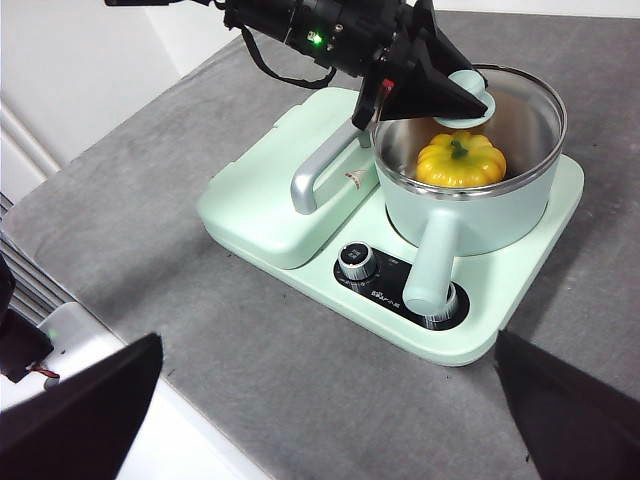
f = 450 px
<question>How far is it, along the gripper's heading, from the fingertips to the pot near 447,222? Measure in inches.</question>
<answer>9.5</answer>
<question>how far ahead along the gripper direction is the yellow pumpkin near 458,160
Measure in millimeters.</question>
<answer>305</answer>
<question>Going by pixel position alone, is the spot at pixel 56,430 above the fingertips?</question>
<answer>no</answer>
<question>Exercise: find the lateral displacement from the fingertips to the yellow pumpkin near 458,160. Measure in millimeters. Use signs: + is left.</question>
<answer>-118</answer>
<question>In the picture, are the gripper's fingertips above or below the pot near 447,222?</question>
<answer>below</answer>
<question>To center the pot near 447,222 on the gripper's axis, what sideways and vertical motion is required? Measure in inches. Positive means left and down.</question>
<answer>(-3.8, 1.9)</answer>
